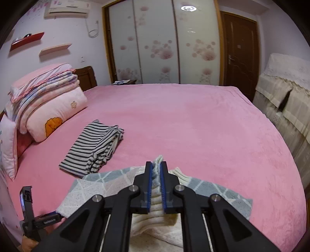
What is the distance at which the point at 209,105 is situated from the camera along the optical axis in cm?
73.2

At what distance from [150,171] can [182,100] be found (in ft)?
2.697

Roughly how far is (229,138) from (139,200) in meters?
0.492

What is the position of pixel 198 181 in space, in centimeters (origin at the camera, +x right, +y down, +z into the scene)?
(12.0, 13.5, 29.7)

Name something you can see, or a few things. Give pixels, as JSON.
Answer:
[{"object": "cloth-covered sofa", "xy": [287, 101]}]

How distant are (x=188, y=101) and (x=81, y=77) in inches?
61.69

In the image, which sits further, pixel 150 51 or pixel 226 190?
pixel 150 51

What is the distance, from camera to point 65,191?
0.294m

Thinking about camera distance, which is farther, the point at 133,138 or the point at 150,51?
the point at 150,51

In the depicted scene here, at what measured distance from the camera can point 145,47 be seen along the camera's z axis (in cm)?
169.0

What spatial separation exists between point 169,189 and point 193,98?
89.1cm

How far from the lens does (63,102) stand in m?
0.700

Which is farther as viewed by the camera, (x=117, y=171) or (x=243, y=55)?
(x=243, y=55)

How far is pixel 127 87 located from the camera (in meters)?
1.401

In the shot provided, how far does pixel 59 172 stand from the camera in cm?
36.4

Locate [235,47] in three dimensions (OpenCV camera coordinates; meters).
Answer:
(1.667, -1.802, 1.563)

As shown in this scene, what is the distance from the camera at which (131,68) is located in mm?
2008

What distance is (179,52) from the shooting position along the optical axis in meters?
1.587
